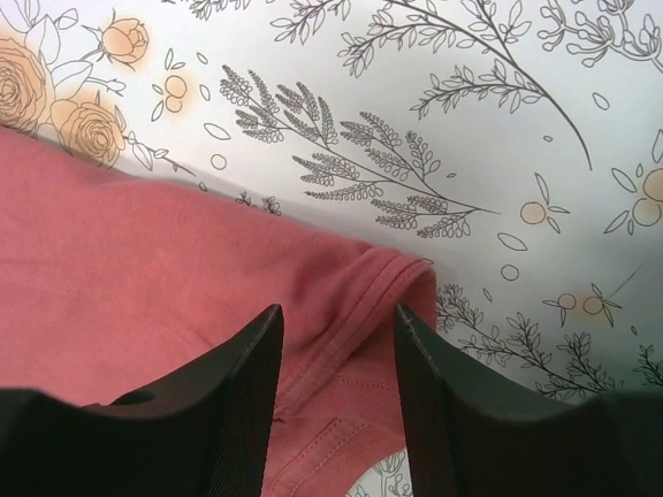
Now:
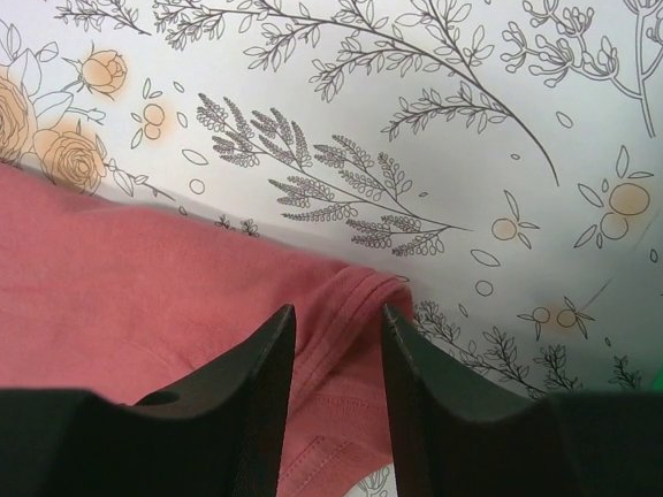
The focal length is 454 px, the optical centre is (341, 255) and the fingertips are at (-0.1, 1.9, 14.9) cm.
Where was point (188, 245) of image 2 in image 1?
[209, 221]
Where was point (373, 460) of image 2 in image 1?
[391, 443]
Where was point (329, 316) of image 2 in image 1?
[355, 298]
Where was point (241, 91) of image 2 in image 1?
[266, 64]
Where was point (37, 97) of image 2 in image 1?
[55, 66]
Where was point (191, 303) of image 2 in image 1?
[211, 280]
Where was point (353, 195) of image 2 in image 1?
[379, 174]
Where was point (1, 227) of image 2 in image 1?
[18, 198]
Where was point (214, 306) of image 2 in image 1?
[234, 285]
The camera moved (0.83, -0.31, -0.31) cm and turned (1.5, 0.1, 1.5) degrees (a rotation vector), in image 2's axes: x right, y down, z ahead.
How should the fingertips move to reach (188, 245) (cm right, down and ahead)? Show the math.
Same point in image 1: (209, 221)
Lens distortion: small
Corrected for the turn = (209, 221) rotated by (-1.5, -0.1, -1.5) degrees = (208, 236)
Parallax in x = 208 − 188 = 20 px
Pixels from centre = 208 − 341 = -133 px
Depth = (focal length × move right − pixels from centre × move ahead) / parallax = (454 × 0.83 − (-133) × (-0.31)) / 20 = (376.82 − 41.23) / 20 = 335.59 / 20 = 16.8 cm
Right of the camera = (x − centre x) × depth / focal length = (188 − 341) × 16.8 / 454 = -5.7 cm
Down from the camera = (y − centre y) × depth / focal length = (245 − 255) × 16.8 / 454 = -0.4 cm
Offset = (right, down, depth) − fingertips = (-5.7, -0.4, 16.8) − (-0.1, 1.9, 14.9) = (-5.6, -2.3, 1.9) cm
Would closing now pinch that exact spot? no
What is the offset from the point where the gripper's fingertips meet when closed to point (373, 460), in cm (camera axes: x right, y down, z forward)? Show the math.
Same point in image 1: (391, 443)
Lens distortion: small
Corrected for the turn = (391, 443) rotated by (-1.5, -0.1, -1.5) degrees = (396, 456)
Parallax in x = 396 − 373 = 23 px
Pixels from centre = 396 − 341 = 55 px
Depth = (focal length × move right − pixels from centre × move ahead) / parallax = (454 × 0.83 − 55 × (-0.31)) / 23 = (376.82 − (-17.05)) / 23 = 393.87 / 23 = 17.1 cm
Right of the camera = (x − centre x) × depth / focal length = (373 − 341) × 17.1 / 454 = 1.2 cm
Down from the camera = (y − centre y) × depth / focal length = (460 − 255) × 17.1 / 454 = 7.7 cm
Offset = (right, down, depth) − fingertips = (1.2, 7.7, 17.1) − (-0.1, 1.9, 14.9) = (1.3, 5.8, 2.2) cm
Would closing now pinch that exact spot? no
